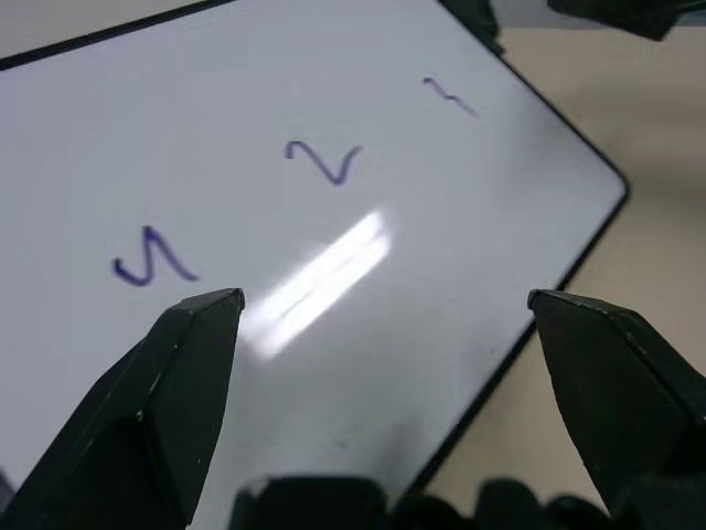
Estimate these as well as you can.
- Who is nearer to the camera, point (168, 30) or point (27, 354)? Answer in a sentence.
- Point (27, 354) is closer.
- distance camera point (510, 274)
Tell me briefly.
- Somewhere near 18.4 centimeters.
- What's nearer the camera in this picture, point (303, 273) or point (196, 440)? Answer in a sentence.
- Point (196, 440) is nearer the lens.
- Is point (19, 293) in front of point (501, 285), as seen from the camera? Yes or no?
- Yes.
